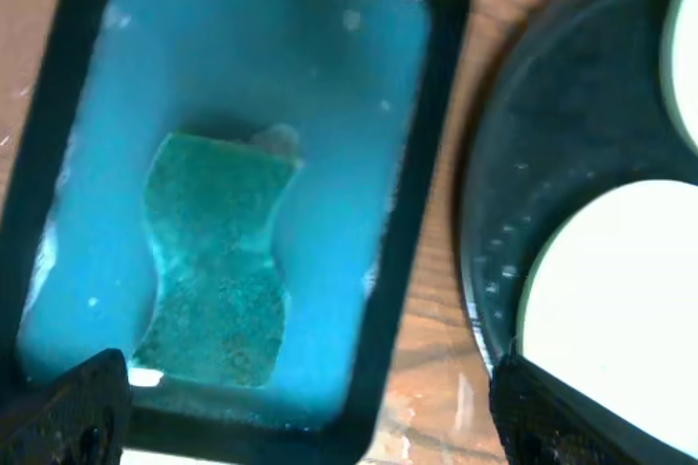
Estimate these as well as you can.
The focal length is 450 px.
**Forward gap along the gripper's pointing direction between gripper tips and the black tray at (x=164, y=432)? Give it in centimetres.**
about 8.9 centimetres

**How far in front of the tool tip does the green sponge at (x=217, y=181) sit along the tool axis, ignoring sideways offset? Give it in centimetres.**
about 14.6 centimetres

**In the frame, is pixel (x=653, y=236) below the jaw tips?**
no

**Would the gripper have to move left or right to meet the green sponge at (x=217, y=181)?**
left

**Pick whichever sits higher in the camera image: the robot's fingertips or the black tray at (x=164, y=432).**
the robot's fingertips

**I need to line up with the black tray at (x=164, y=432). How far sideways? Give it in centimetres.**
left: 7.6 centimetres

